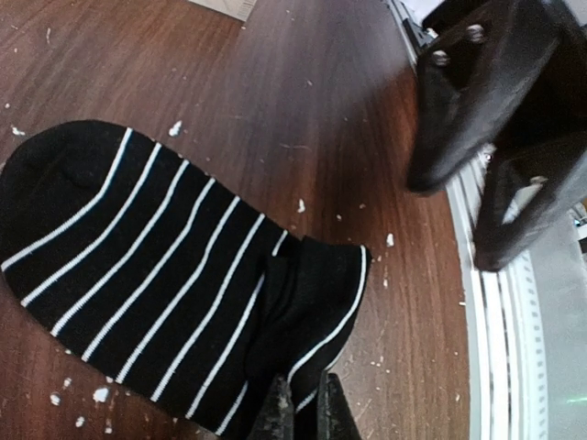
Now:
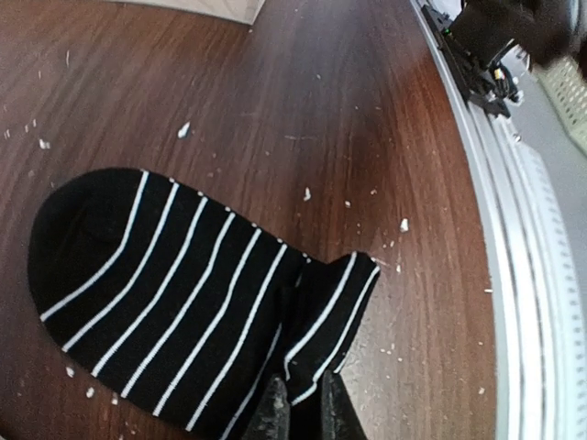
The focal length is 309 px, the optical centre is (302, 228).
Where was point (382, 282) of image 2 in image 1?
[371, 297]
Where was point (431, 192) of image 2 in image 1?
[413, 207]
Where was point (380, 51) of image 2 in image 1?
[366, 62]
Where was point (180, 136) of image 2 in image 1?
[171, 134]
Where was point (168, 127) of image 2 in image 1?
[158, 124]
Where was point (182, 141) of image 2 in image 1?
[173, 140]
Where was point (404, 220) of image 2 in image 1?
[390, 235]
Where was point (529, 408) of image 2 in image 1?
[498, 412]
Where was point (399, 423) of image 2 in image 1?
[388, 432]
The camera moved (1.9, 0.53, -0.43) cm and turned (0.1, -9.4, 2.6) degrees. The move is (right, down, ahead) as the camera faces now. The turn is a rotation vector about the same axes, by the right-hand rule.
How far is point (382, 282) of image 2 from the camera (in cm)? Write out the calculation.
In image 1: (371, 297)
Lens distortion: small
With the camera's turn undone = (371, 297) rotated by (-0.1, 9.4, -2.6) degrees = (430, 297)
Disparity in x = 430 - 382 = 48 px
Pixels from centre = 430 - 302 = 128 px
Depth = (focal length * move right - pixels from centre * move ahead) / disparity = (309 * 1.9 - 128 * (-0.43)) / 48 = (587.1 - (-55.04)) / 48 = 642.14 / 48 = 13.4 cm
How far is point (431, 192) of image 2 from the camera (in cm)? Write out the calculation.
In image 1: (413, 207)
Lens distortion: too large to triangulate
Depth ~ 16.8 cm
